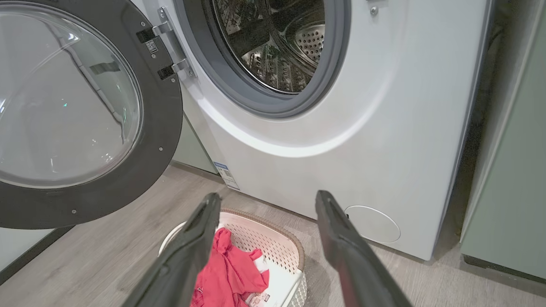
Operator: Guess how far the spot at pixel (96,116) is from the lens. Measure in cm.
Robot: 42.3 cm
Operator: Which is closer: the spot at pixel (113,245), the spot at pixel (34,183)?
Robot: the spot at pixel (34,183)
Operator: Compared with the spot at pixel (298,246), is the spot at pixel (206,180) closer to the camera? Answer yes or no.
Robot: no
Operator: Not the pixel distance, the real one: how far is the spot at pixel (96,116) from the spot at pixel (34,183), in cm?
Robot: 15.0 cm
